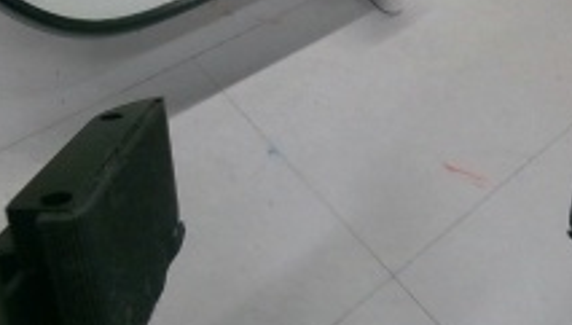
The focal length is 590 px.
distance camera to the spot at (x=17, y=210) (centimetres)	7.7
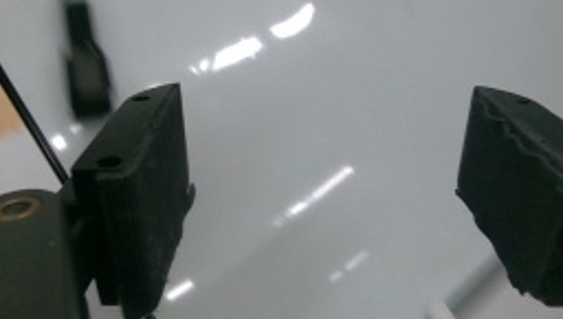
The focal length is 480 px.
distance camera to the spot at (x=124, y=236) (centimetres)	8.1
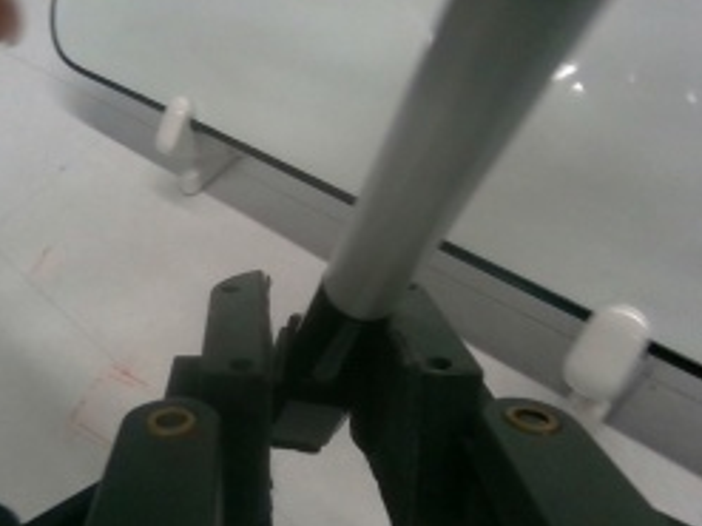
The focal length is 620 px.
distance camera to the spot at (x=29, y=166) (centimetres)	28.8
